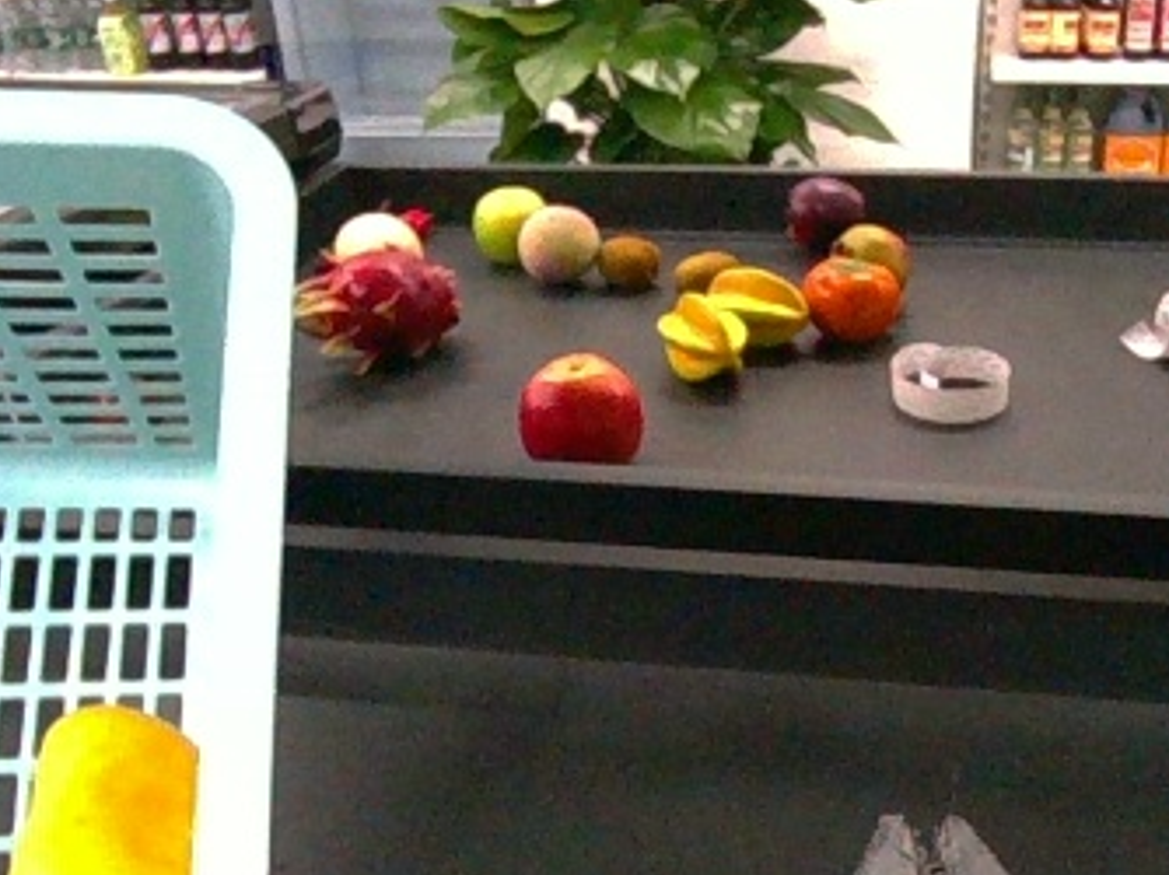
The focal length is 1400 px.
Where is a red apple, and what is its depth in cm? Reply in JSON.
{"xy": [582, 400], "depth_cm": 104.9}
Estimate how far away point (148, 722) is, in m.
0.473
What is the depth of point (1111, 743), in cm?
77.8
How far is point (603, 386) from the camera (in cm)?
105.9
